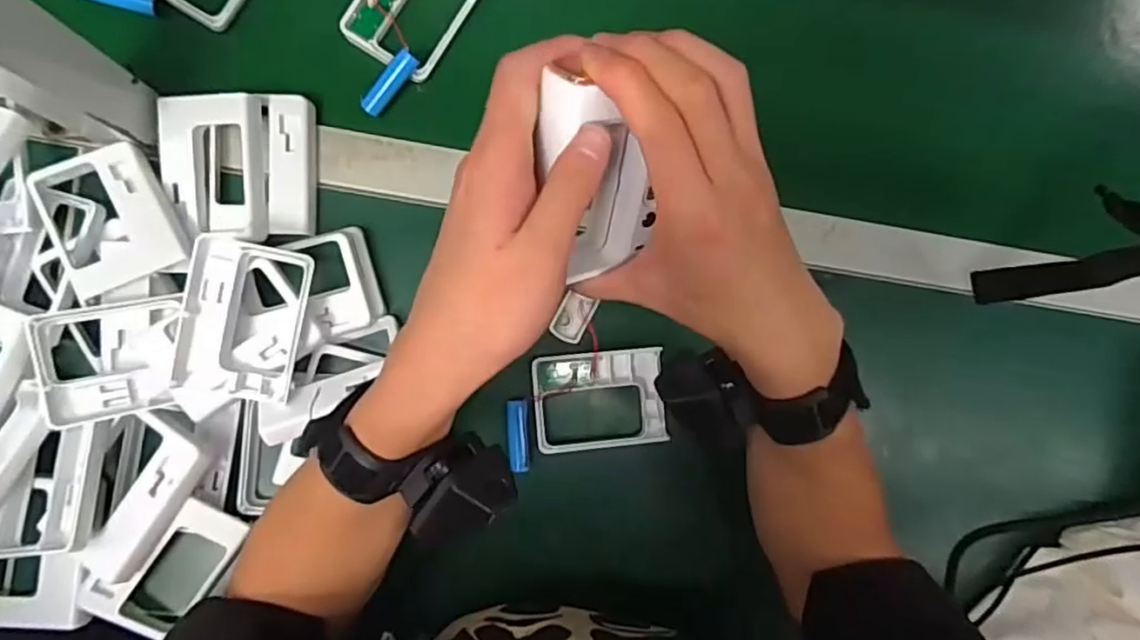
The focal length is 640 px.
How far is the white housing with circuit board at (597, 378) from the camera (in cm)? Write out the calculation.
Edges: (534, 414), (663, 403)
Actual size ≈ 9.2 cm
Size in the image = sqrt((663 - 534)^2 + (414 - 403)^2) = 129 px
Distance from the camera = focal length * actual size / size in the image = 640 * 9.2 / 129 = 45.6 cm
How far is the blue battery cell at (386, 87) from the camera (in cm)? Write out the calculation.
Edges: (412, 54), (366, 114)
Actual size ≈ 5.1 cm
Size in the image = sqrt((412 - 366)^2 + (114 - 54)^2) = 76 px
Distance from the camera = focal length * actual size / size in the image = 640 * 5.1 / 76 = 42.9 cm
